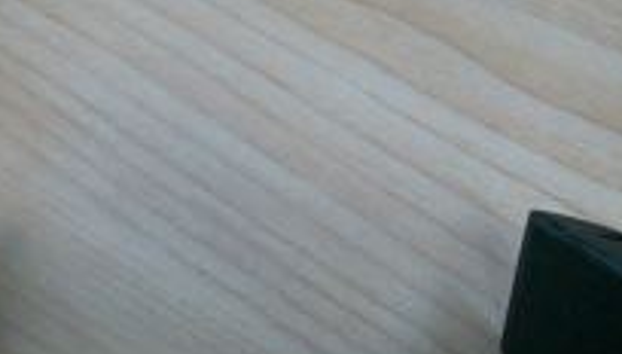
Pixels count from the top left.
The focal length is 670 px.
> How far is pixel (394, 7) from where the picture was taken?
~14.1cm.
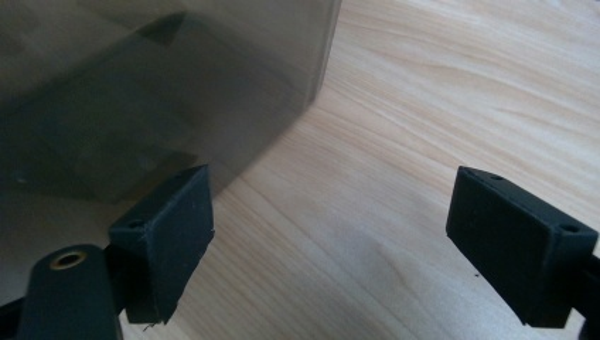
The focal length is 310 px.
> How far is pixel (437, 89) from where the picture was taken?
~17.1cm.
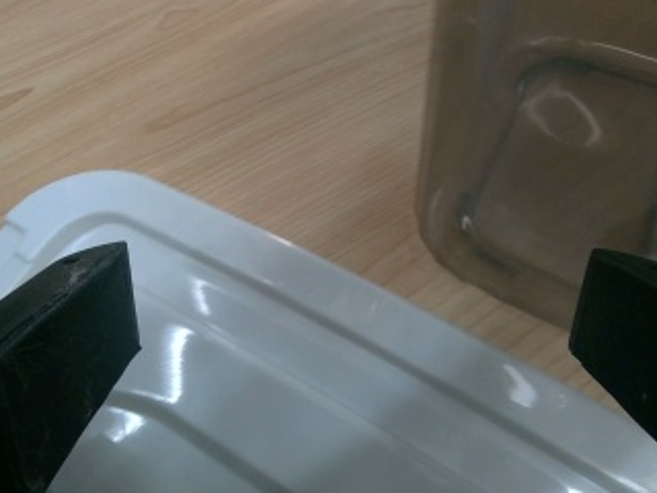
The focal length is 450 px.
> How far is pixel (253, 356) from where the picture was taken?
~13.8cm.
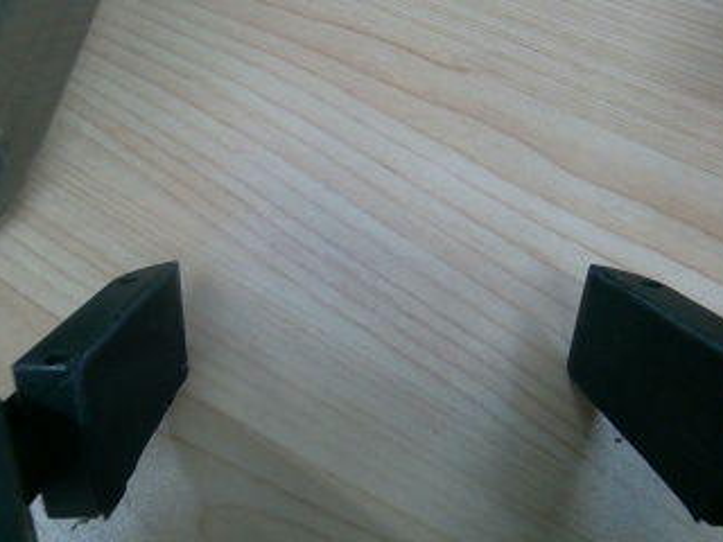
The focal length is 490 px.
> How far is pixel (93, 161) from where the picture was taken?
~12.2cm.
